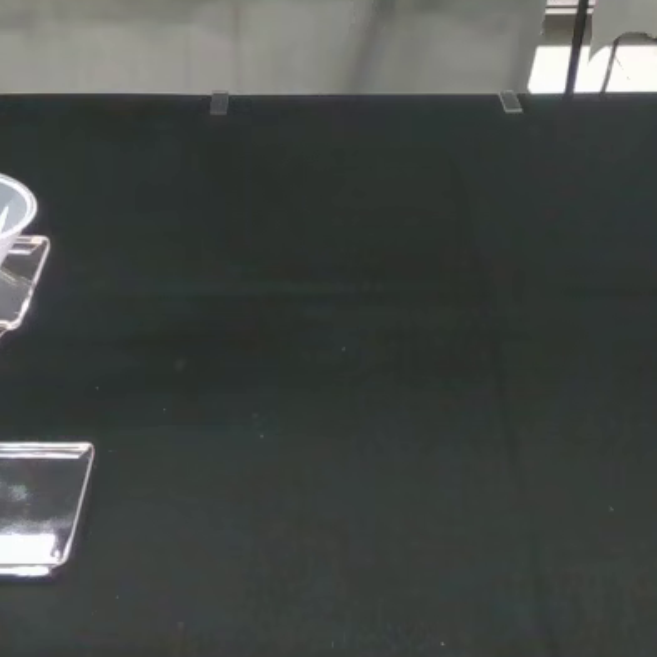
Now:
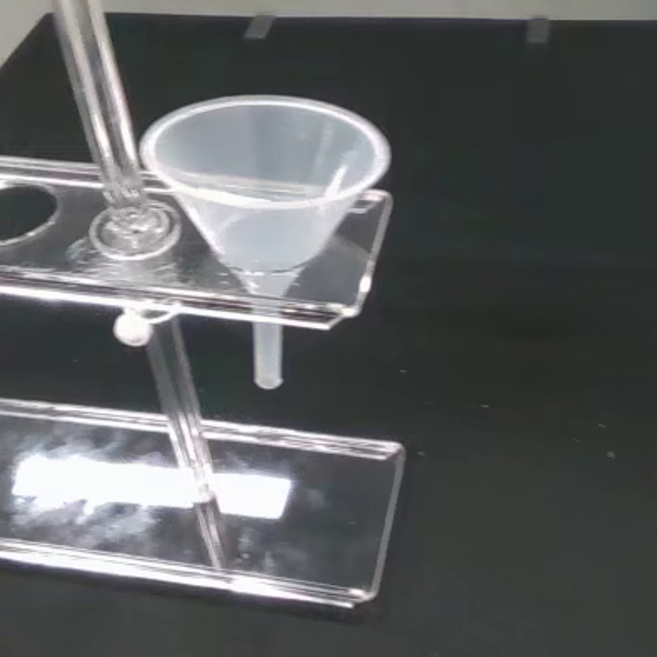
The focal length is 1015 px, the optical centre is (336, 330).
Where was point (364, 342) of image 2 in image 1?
[64, 368]
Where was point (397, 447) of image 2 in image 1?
[88, 446]
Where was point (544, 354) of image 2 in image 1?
[213, 366]
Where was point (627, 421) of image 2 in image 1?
[274, 411]
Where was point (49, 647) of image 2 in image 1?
out of view
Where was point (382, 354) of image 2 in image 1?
[80, 376]
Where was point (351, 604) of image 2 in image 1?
[47, 570]
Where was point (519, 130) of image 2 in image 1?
[200, 189]
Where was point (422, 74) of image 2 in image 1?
[120, 143]
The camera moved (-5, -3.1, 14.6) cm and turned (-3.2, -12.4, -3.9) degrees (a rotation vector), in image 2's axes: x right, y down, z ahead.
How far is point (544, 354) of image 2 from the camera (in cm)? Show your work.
Match in image 1: (213, 366)
Lens distortion: small
Corrected for the turn = (213, 366) rotated by (3.2, 12.4, 3.9) degrees = (433, 308)
Disparity in x = 433 - 544 = -111 px
Pixels from centre = 433 - 336 = 97 px
Depth = (focal length * move right - pixels from centre * move ahead) / disparity = (1015 * (-5) - 97 * 14.6) / (-111) = (-5075 - 1416.2) / (-111) = -6491.2 / (-111) = 58.5 cm
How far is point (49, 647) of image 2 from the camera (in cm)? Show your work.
Match in image 1: out of view, so can't triangulate
Depth by eye ≈ 47.5 cm
